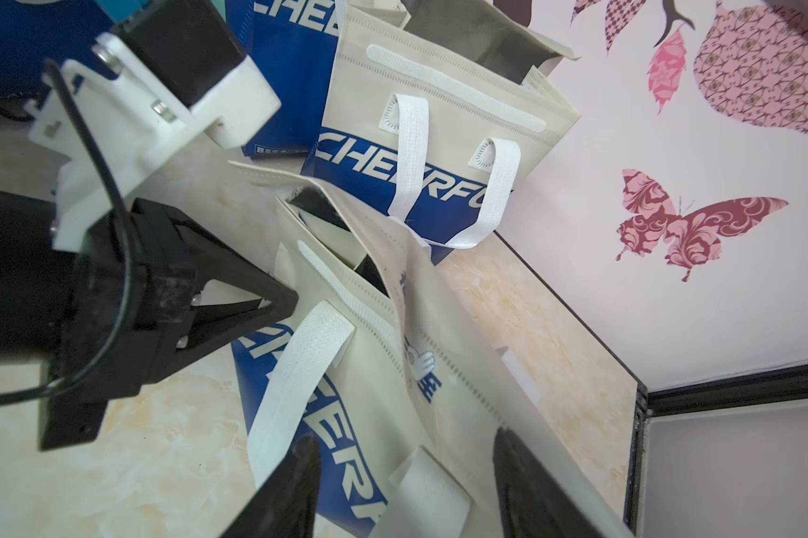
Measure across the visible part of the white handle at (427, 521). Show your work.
True span: about 2.8 cm
Opposite edges: (388, 505), (460, 535)
Span in pixels = sqrt((460 - 388)^2 + (535 - 505)^2) = 78 px
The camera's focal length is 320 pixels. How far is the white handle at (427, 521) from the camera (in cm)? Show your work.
Depth = focal length * true span / span in pixels = 320 * 2.8 / 78 = 11.5 cm
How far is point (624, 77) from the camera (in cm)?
41.6
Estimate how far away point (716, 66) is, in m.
0.367
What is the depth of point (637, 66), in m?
0.404
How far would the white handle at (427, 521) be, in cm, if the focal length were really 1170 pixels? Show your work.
Depth = focal length * true span / span in pixels = 1170 * 2.8 / 78 = 42.0 cm
